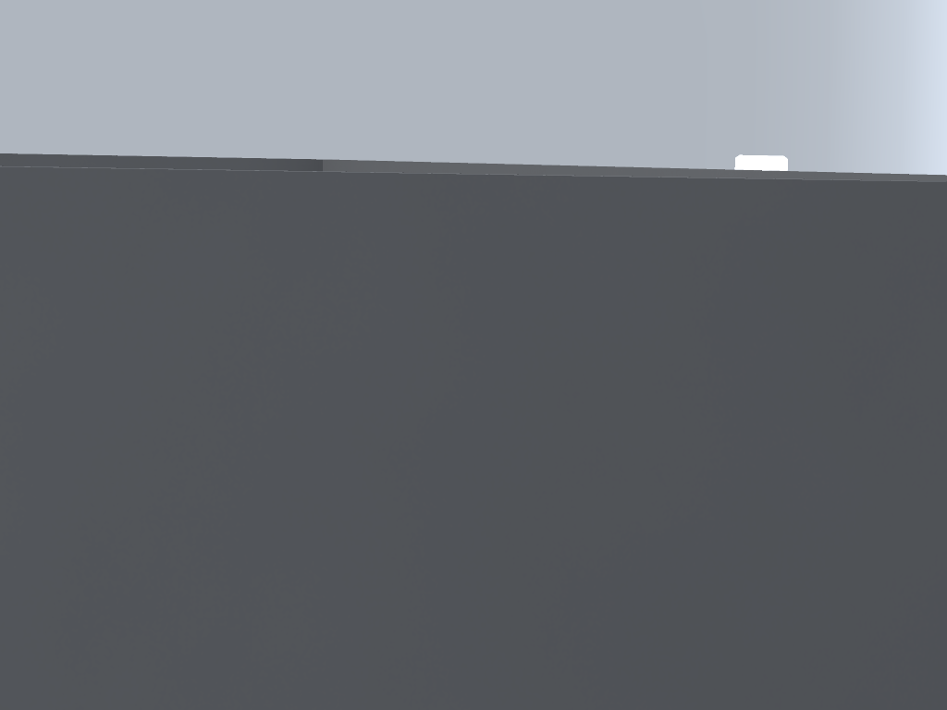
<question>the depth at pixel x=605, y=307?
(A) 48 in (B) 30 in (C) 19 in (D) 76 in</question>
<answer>C</answer>
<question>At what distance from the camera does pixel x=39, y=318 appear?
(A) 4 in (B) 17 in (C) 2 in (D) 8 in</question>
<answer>B</answer>
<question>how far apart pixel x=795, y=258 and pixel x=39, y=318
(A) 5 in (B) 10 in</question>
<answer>A</answer>
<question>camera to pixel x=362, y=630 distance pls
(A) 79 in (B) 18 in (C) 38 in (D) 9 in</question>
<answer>B</answer>
